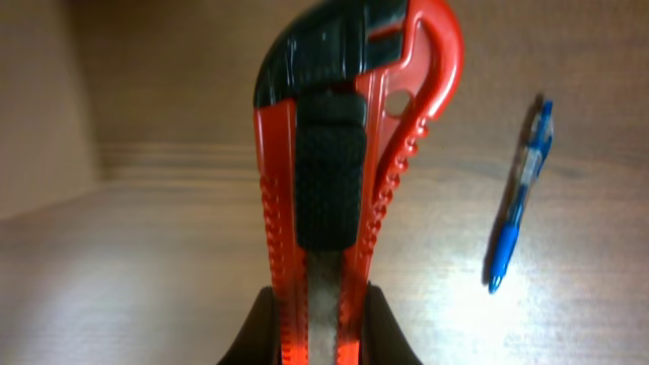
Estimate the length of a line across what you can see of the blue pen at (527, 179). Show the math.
Real span ~ 14.6 cm
Opposite edges: (495, 291), (551, 101)
Apparent span = sqrt((551 - 495)**2 + (291 - 101)**2) = 198 px
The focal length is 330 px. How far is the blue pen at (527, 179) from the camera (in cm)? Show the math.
Distance = focal length * real span / apparent span = 330 * 14.6 / 198 = 24.3 cm
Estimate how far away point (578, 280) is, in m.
0.253
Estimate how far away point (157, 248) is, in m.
0.266
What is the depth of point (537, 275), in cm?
25.4
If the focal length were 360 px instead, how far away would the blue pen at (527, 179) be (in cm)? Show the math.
Distance = focal length * real span / apparent span = 360 * 14.6 / 198 = 26.5 cm
